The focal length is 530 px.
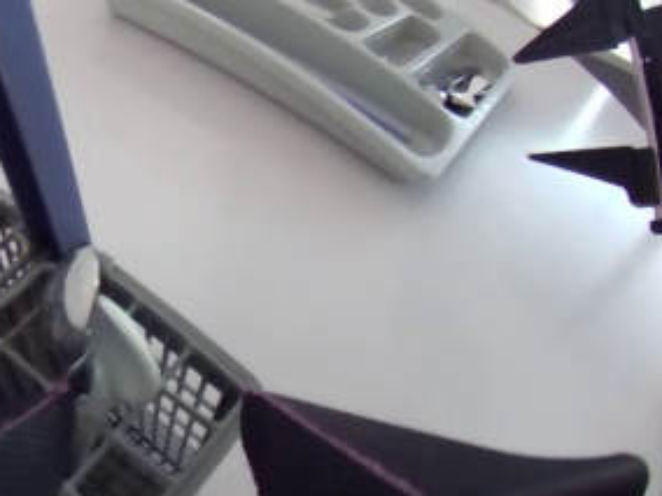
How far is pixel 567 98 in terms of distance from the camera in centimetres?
60.3

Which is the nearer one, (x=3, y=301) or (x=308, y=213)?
(x=3, y=301)

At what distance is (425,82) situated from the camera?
47.2 cm

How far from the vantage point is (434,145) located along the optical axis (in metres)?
0.413

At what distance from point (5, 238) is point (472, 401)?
0.257 metres

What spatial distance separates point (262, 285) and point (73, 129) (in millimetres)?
177

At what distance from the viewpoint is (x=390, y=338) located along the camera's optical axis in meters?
0.301

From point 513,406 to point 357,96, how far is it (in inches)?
10.68

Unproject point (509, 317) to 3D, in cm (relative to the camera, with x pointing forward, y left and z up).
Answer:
(34.1, -12.3, -4.4)

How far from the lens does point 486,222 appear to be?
393 mm

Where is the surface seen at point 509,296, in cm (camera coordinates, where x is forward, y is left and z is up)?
(35.3, -12.6, -3.2)

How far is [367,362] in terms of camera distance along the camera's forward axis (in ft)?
0.941

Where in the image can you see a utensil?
[106,336]

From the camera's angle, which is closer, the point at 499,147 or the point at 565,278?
the point at 565,278

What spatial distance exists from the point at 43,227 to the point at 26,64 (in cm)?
5.0

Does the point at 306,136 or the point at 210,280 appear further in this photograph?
the point at 306,136

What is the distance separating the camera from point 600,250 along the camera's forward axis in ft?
1.398

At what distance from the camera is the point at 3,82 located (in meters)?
0.081
